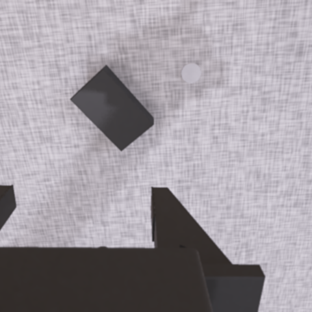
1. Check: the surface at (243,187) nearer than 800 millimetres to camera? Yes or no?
yes
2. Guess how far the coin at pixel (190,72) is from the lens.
Its depth is about 12.5 inches.
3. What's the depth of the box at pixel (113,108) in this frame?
Roughly 12.1 inches.
